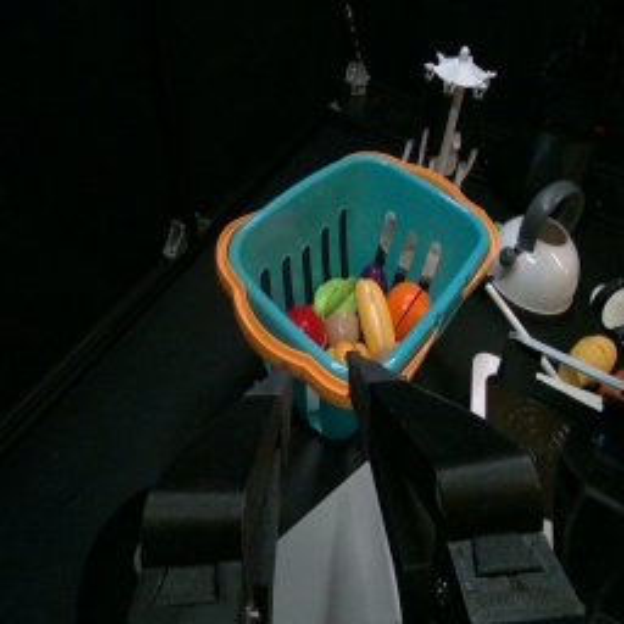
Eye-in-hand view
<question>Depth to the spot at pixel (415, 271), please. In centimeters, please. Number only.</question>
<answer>47.1</answer>
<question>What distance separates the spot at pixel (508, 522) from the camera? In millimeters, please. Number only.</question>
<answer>71</answer>
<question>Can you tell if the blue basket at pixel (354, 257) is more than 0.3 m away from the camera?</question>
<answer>yes</answer>
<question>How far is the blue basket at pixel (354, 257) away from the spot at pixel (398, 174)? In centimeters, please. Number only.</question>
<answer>9.6</answer>
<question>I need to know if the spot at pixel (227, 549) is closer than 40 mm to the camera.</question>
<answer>no</answer>
